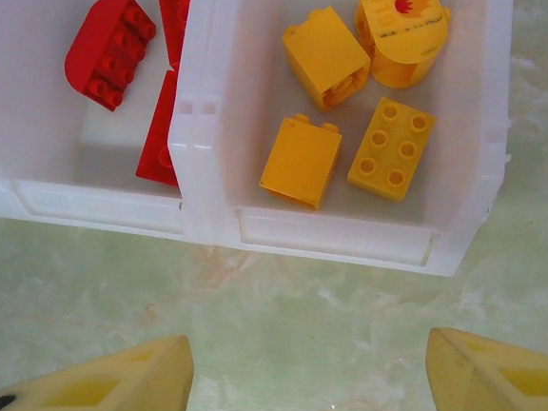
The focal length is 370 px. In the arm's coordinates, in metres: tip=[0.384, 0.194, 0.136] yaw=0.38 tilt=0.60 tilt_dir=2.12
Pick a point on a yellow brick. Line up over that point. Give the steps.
Yellow brick: pixel (397, 136)
Where the gripper would land: (333, 301)
Offset right in the picture ≈ 0.039 m
Offset up in the picture ≈ 0.088 m
Picture right, in the arm's axes = (cos(yaw), sin(yaw)) = (cos(0.38), sin(0.38)) = (0.929, 0.371)
Picture up, in the arm's axes = (-sin(yaw), cos(yaw)) = (-0.371, 0.929)
Move = offset right · picture right + offset up · picture up = 0.039 · (0.929, 0.371) + 0.088 · (-0.371, 0.929) = (0.004, 0.096) m
Goal = tip + move = (0.384, 0.194) + (0.004, 0.096) = (0.388, 0.290) m
Distance to move = √(0.004² + 0.096²) = 0.096 m
Lined up already (within 0.02 m)? 0.096 ≥ 0.02, so no
